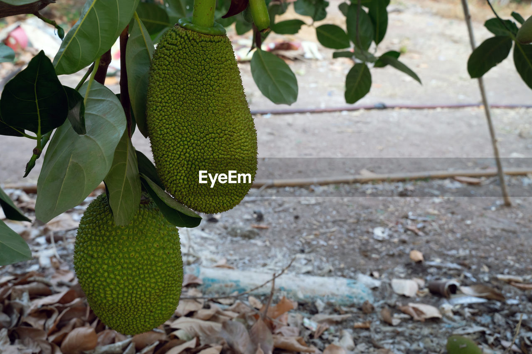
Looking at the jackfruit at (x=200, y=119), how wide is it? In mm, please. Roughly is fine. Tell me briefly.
About 162 mm across.
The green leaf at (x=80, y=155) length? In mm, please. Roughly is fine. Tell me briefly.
About 216 mm, I think.
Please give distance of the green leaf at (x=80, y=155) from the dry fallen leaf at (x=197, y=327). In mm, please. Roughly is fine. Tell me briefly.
Best guess: 933 mm.
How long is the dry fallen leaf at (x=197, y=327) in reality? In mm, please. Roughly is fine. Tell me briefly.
Around 131 mm long.
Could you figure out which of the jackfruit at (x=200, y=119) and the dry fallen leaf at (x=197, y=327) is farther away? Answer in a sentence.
My answer is the dry fallen leaf.
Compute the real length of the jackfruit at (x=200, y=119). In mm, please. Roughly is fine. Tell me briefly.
307 mm.
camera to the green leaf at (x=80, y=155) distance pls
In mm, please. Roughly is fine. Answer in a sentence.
It's 1045 mm away.
